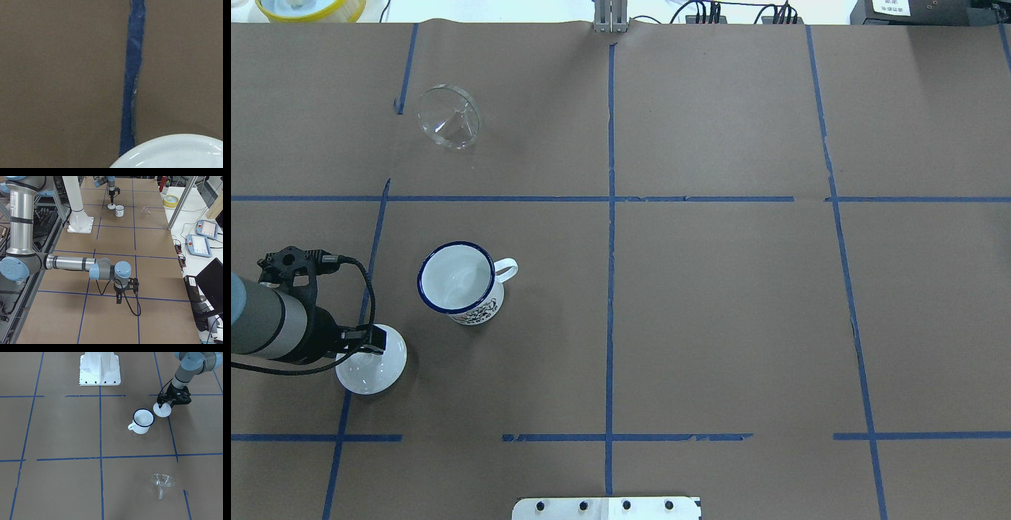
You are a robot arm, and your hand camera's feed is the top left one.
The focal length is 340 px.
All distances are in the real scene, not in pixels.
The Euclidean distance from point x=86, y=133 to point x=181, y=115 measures 0.05 metres.
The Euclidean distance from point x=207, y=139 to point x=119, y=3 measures 0.09 metres.
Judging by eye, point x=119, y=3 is 0.19 metres from the camera.
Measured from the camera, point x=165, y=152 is 0.18 metres away.
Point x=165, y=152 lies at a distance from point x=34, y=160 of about 0.07 metres.
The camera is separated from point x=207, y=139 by 0.18 metres.
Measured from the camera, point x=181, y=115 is 0.19 metres away.
